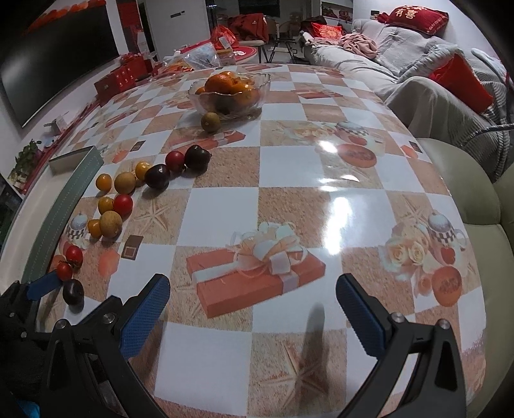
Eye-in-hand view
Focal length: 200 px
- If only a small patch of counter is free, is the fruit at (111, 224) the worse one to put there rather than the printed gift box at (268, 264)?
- no
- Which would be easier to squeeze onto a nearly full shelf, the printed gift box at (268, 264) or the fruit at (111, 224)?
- the fruit
